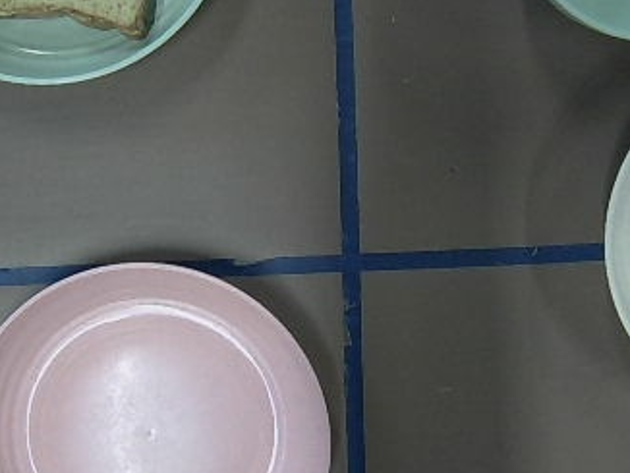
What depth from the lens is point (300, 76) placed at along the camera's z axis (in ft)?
1.607

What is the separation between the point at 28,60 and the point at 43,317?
0.139 metres

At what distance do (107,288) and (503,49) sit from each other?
25.2 centimetres

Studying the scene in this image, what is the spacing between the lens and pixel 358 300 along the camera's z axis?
50.4 cm

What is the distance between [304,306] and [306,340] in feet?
0.066

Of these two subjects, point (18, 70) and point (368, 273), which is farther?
point (368, 273)

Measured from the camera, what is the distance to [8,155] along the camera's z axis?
48.7 centimetres

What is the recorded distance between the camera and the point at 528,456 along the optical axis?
0.516 metres

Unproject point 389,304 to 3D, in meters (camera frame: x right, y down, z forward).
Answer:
(0.042, 0.038, 0.505)

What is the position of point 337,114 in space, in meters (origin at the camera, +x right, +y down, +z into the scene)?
(0.012, -0.067, 0.493)

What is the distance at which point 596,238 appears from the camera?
1.658 ft

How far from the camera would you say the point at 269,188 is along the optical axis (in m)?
0.496

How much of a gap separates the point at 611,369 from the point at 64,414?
0.310 m

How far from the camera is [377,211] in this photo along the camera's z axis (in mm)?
499

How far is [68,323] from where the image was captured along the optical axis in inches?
19.32

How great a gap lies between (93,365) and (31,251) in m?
0.073

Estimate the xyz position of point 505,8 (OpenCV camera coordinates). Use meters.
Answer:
(0.103, -0.123, 0.491)

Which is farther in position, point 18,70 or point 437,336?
point 437,336

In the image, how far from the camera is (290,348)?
0.497 metres

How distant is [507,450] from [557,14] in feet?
0.804

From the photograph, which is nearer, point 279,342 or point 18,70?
point 18,70
